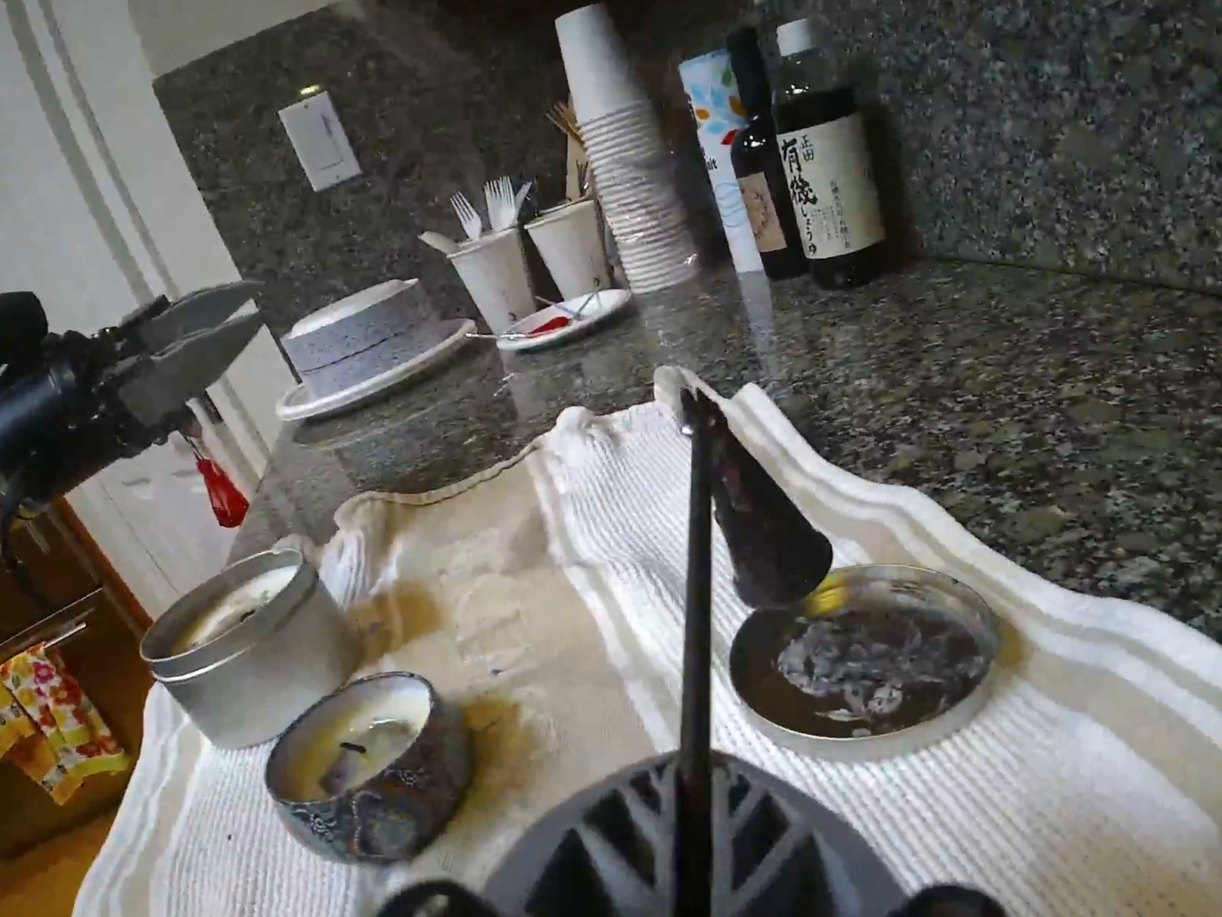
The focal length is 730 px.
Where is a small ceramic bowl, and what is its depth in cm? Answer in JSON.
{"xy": [404, 789], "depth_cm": 20.9}
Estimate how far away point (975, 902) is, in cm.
7.4
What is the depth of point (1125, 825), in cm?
15.2
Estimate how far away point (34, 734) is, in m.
1.604
